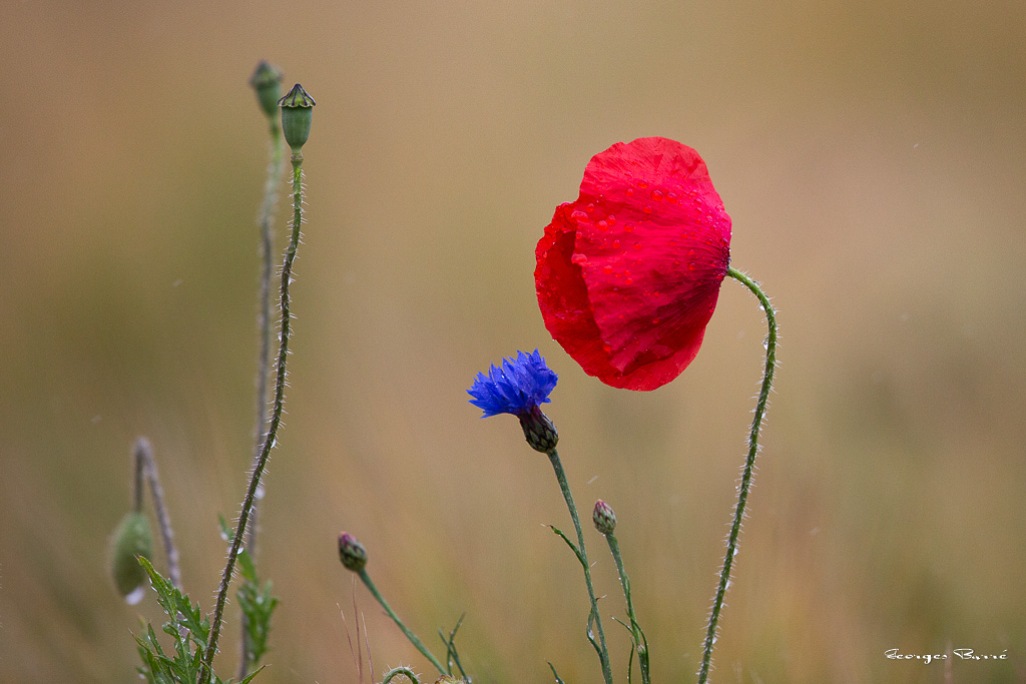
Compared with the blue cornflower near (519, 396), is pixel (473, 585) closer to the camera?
Nope
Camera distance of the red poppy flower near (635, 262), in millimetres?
Approximately 252 millimetres.
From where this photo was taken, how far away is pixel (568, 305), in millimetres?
264 millimetres or so.
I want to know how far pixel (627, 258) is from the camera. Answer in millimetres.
252 millimetres from the camera.
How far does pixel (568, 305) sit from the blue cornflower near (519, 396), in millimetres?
Close to 24 millimetres.
